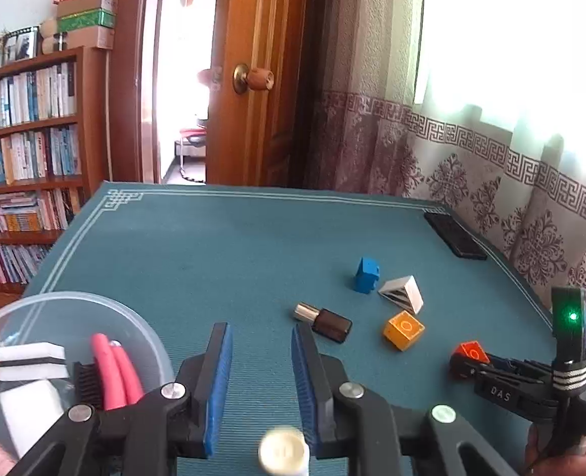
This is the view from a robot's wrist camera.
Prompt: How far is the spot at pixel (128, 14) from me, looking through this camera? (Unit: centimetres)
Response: About 85.9 cm from the camera.

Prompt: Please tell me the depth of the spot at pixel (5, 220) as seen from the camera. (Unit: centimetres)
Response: Maybe 96.6 cm.

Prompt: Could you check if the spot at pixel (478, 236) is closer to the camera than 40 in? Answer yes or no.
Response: yes

